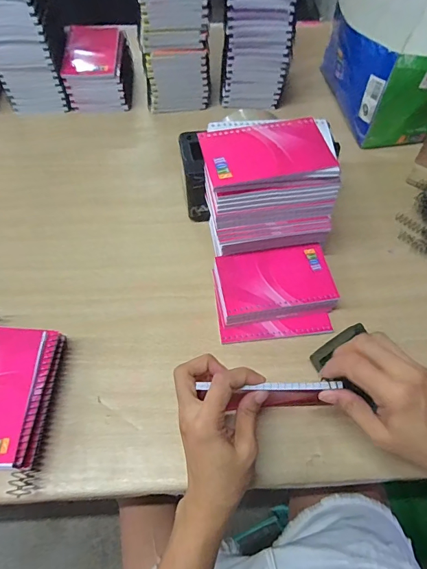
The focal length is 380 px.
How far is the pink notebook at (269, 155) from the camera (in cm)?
40.2
